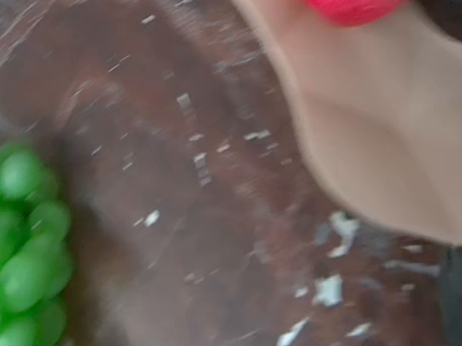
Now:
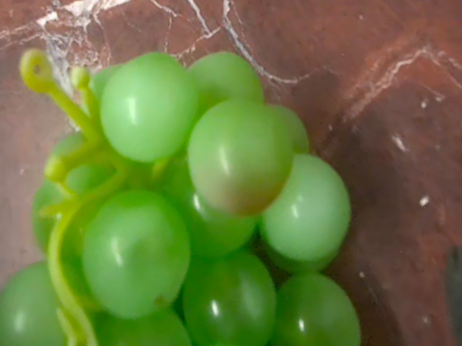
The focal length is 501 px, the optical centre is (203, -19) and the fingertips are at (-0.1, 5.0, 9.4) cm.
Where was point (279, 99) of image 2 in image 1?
[26, 138]
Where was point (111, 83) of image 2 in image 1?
out of view
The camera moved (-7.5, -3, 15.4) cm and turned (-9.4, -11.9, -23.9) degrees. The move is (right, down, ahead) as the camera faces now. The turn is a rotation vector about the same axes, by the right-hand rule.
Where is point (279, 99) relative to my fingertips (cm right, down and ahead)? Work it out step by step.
Same point in image 1: (26, 138)
Lens distortion: small
With the camera's turn undone = (26, 138) rotated by (9.4, 11.9, 23.9) degrees = (109, -10)
Shift in x = 109 - 279 = -170 px
Pixels from centre = 109 - 203 = -94 px
Depth = (focal length × move right - pixels from centre × move ahead) / shift = (501 × (-7.5) - (-94) × 15.4) / (-170) = (-3757.5 - (-1447.6)) / (-170) = -2309.9 / (-170) = 13.6 cm
Right of the camera ≈ 2.1 cm
Down from the camera ≈ 3.0 cm
Offset = (right, down, depth) - fingertips = (2.1, 3.0, 13.6) - (-0.1, 5.0, 9.4) = (2.2, -2.0, 4.2) cm
Is that point where the fingertips would close? no
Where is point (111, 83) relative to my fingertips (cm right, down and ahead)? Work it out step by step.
Same point in image 1: out of view, so can't triangulate
Depth ≈ 9.2 cm
Right of the camera = (x - centre x) × depth / focal length = (111 - 203) × 9.2 / 501 = -1.7 cm
Down from the camera = (y - centre y) × depth / focal length = (83 - (-19)) × 9.2 / 501 = 1.9 cm
Offset = (right, down, depth) - fingertips = (-1.7, 1.9, 9.2) - (-0.1, 5.0, 9.4) = (-1.6, -3.1, -0.2) cm
Is that point where the fingertips would close? no
